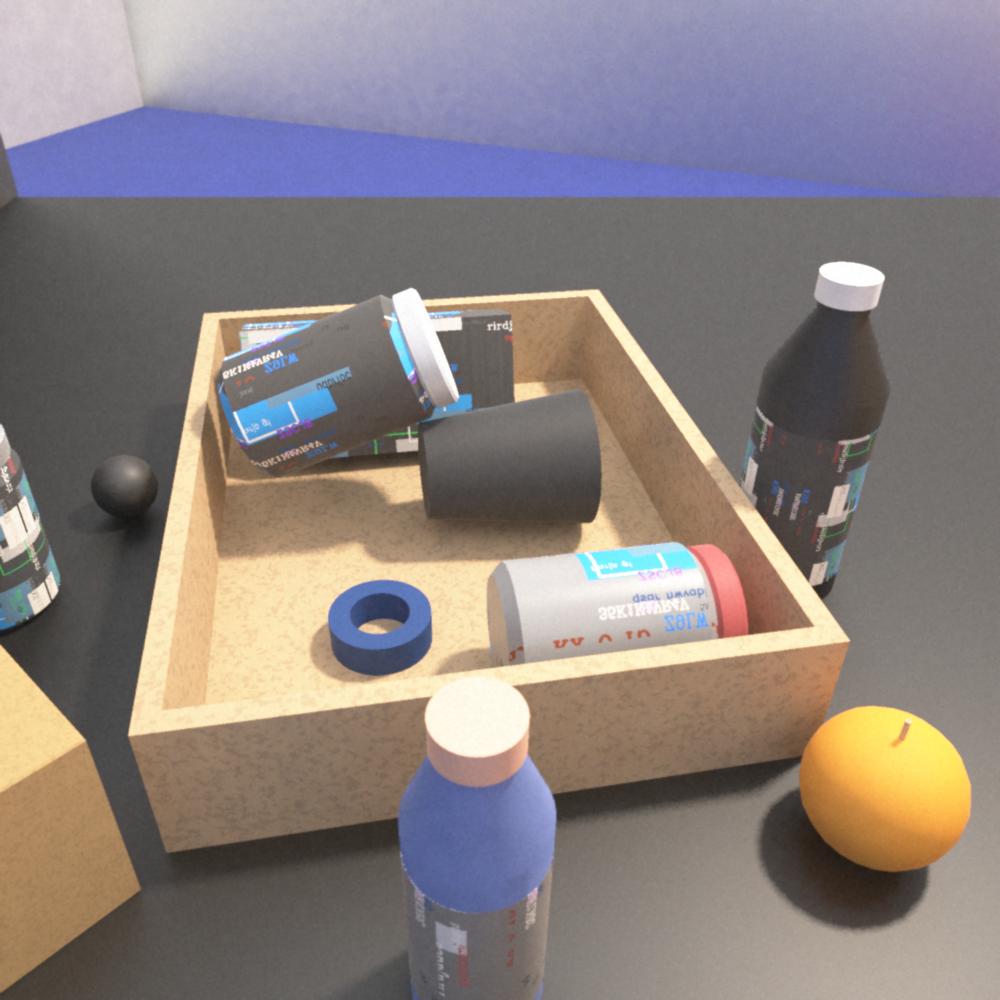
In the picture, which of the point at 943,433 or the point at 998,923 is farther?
the point at 943,433

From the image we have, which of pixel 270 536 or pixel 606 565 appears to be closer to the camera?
pixel 606 565

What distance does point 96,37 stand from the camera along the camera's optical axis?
400.8 centimetres

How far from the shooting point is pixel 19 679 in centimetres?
34.6

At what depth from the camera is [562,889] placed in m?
0.38

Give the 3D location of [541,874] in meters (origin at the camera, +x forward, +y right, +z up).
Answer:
(0.284, 0.013, -0.117)

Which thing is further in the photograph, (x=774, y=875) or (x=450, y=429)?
(x=450, y=429)

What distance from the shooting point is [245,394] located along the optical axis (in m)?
0.51

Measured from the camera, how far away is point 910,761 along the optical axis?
1.188 feet

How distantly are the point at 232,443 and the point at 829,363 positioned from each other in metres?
0.41

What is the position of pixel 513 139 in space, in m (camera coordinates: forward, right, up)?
(3.818, 0.057, 1.510)

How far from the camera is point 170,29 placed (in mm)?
4095

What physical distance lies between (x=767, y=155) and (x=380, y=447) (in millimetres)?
3345

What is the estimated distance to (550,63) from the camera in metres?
3.60

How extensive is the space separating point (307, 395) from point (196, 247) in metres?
0.57

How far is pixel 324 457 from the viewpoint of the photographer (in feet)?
1.78

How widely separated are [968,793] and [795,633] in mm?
90
